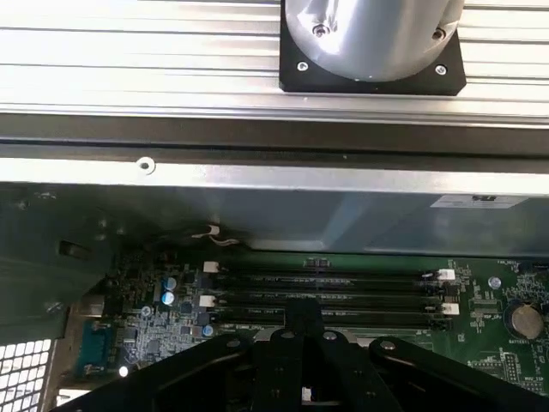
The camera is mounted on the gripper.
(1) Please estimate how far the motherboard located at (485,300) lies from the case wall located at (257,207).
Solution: 0.170 m
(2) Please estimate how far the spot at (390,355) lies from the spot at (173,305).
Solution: 0.152 m
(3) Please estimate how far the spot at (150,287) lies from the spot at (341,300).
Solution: 0.124 m
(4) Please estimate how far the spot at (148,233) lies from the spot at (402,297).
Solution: 0.161 m
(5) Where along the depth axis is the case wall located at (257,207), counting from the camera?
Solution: 0.153 m
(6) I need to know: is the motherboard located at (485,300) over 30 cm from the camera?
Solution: nope
